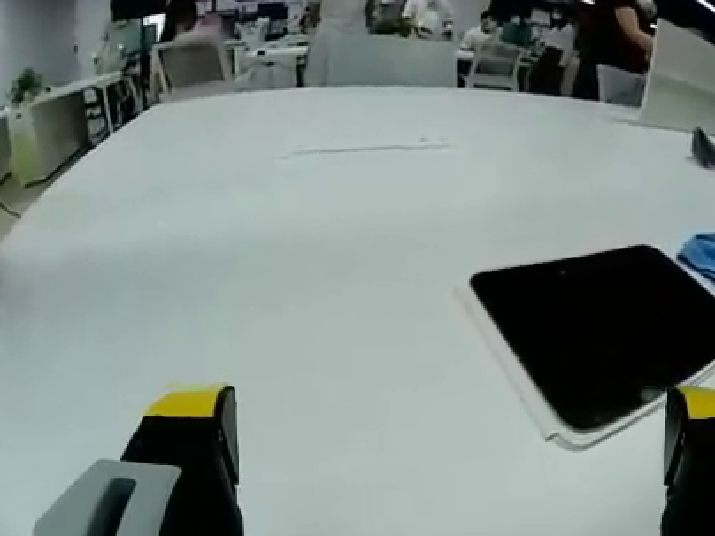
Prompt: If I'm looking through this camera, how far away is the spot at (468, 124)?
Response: Around 29.2 inches

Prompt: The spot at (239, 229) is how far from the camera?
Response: Around 16.1 inches

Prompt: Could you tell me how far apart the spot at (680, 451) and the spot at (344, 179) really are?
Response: Around 19.2 inches

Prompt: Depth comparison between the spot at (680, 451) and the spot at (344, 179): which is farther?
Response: The spot at (344, 179)

